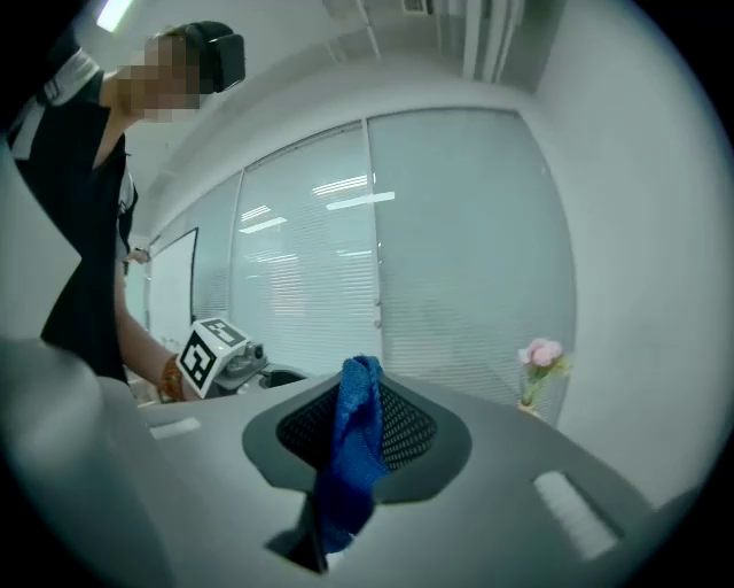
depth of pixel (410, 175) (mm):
796
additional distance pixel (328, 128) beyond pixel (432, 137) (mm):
120
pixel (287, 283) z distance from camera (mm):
904
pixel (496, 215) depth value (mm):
693
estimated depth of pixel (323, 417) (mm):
75
